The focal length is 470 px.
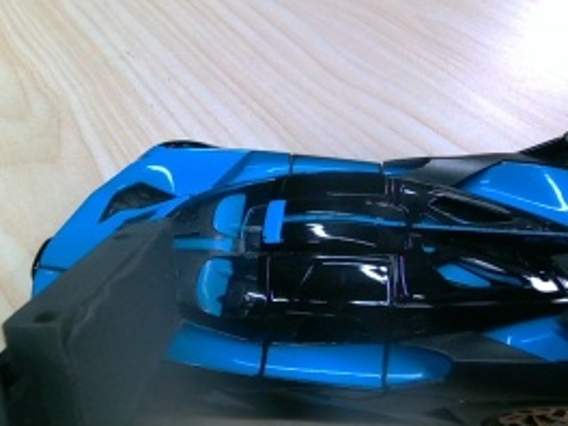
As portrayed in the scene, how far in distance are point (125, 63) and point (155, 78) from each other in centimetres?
1.9

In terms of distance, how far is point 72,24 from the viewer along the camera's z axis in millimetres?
230

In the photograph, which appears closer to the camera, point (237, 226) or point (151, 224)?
point (151, 224)

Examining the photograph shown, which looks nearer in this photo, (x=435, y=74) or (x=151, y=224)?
(x=151, y=224)

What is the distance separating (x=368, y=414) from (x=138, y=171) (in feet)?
0.277

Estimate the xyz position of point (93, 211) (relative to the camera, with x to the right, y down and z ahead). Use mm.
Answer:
(-49, 0, 127)

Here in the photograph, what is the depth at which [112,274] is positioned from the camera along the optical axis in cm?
7.1

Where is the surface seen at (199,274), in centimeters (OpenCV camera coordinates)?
(-1.8, 1.3, 10.3)

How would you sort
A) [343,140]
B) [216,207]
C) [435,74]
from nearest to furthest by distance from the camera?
1. [216,207]
2. [343,140]
3. [435,74]

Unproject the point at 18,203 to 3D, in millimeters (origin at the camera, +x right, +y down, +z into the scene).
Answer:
(-84, -3, 158)

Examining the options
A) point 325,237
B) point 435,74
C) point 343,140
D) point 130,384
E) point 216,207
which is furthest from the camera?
point 435,74

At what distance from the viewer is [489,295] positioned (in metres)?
0.092

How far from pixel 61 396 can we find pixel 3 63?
19.6 centimetres

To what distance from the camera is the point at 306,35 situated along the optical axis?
21.4cm

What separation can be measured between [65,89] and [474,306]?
177 millimetres

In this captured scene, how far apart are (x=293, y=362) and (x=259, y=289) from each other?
0.016 m

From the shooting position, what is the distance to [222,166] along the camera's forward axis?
0.413ft

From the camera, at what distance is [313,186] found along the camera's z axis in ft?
0.378

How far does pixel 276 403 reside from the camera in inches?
3.93

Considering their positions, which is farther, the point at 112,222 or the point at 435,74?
the point at 435,74

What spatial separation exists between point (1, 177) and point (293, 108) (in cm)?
10.3

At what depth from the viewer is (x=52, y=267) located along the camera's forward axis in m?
0.106

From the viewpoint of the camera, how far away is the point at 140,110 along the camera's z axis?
7.26 inches
